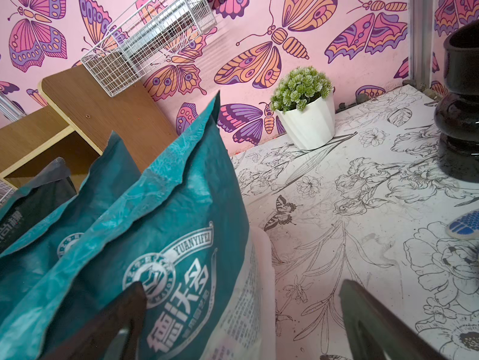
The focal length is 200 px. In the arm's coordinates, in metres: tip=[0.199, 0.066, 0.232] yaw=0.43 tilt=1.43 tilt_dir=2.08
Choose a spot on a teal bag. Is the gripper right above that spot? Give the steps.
Teal bag: pixel (40, 257)
Spot straight below the gripper: below the picture
Error right in the picture: about -0.147 m
Error up in the picture: about 0.039 m
Picture right, in the arm's axes = (cos(yaw), sin(yaw)) = (cos(0.43), sin(0.43)) = (0.909, 0.417)
Picture up, in the arm's axes = (-sin(yaw), cos(yaw)) = (-0.417, 0.909)
Move = error right * picture right + error up * picture up = -0.147 * (0.909, 0.417) + 0.039 * (-0.417, 0.909) = (-0.150, -0.026) m
Goal = tip + move = (0.199, 0.066) + (-0.150, -0.026) = (0.049, 0.040) m
Length of the move = sqrt((-0.150)^2 + (-0.026)^2) = 0.152 m
Lined up (within 0.02 m)? 0.152 >= 0.02, so no
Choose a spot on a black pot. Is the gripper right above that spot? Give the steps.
Black pot: pixel (472, 152)
Spot straight below the gripper: below the picture
Error right in the picture: about 0.255 m
Error up in the picture: about 0.197 m
Picture right, in the arm's axes = (cos(yaw), sin(yaw)) = (cos(0.43), sin(0.43)) = (0.909, 0.417)
Picture up, in the arm's axes = (-sin(yaw), cos(yaw)) = (-0.417, 0.909)
Move = error right * picture right + error up * picture up = 0.255 * (0.909, 0.417) + 0.197 * (-0.417, 0.909) = (0.150, 0.285) m
Goal = tip + move = (0.199, 0.066) + (0.150, 0.285) = (0.349, 0.351) m
Length of the move = sqrt(0.150^2 + 0.285^2) = 0.322 m
Lined up (within 0.02 m)? 0.322 >= 0.02, so no
